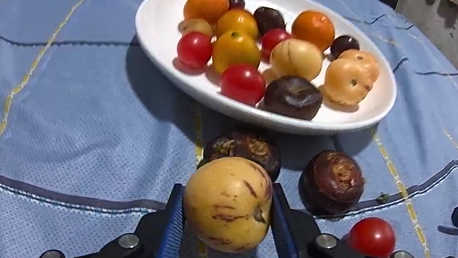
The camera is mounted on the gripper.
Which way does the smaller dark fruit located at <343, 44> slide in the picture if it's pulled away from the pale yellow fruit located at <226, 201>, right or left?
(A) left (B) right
B

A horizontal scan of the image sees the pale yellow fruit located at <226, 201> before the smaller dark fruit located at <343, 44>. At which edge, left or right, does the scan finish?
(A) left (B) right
B

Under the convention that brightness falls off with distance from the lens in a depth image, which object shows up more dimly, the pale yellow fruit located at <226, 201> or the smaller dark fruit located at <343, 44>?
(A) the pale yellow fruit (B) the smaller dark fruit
B

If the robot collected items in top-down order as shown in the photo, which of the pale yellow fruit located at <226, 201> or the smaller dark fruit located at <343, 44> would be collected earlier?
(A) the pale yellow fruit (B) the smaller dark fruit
B

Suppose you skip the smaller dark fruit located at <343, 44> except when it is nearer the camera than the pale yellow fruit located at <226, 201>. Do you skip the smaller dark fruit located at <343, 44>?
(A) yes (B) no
A

